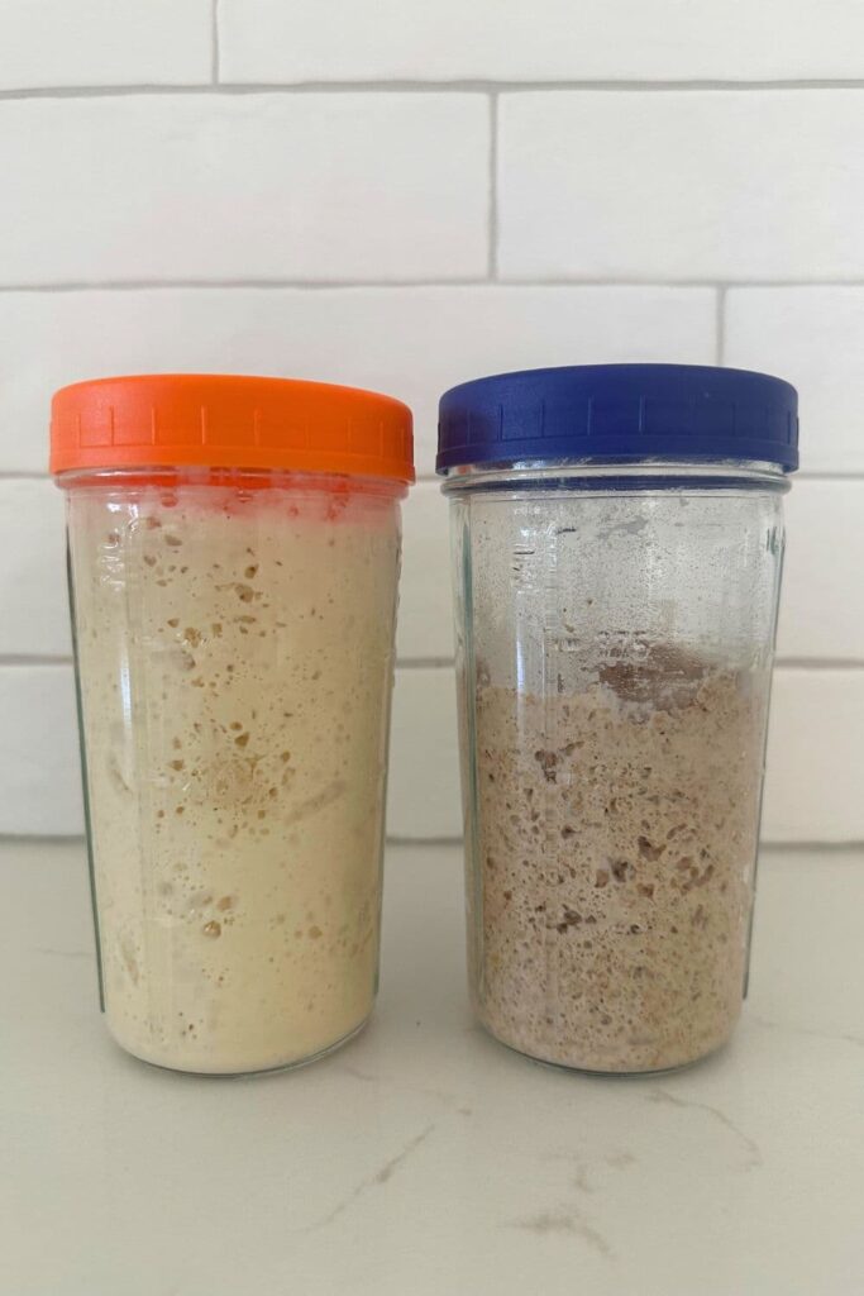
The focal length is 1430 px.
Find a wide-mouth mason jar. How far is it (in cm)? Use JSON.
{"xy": [614, 696], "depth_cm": 36.3}
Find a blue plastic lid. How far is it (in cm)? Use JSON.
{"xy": [621, 417], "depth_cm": 34.5}
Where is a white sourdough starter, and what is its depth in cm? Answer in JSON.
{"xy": [235, 761], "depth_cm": 36.1}
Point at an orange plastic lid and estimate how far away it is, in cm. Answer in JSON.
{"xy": [229, 425], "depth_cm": 34.4}
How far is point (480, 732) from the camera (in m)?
0.393
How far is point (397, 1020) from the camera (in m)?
0.416
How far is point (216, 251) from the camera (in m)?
0.524
